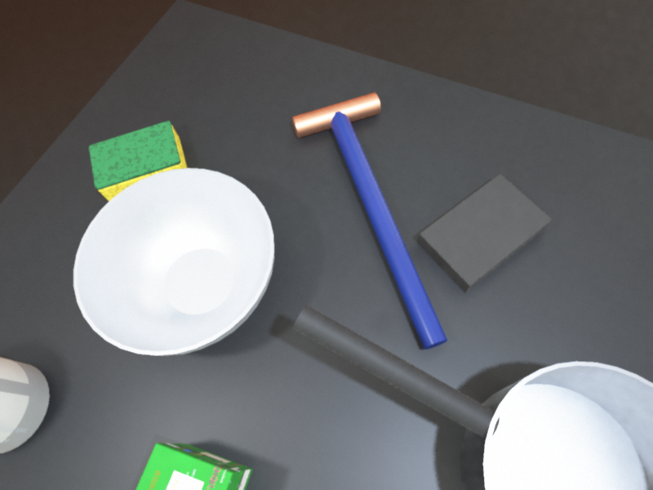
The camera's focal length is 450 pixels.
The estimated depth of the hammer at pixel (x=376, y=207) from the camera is 49.8 cm.
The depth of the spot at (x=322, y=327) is 34.7 cm.
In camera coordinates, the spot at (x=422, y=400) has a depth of 34.3 cm.
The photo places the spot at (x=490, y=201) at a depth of 49.4 cm.
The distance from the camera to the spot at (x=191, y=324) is 47.3 cm.
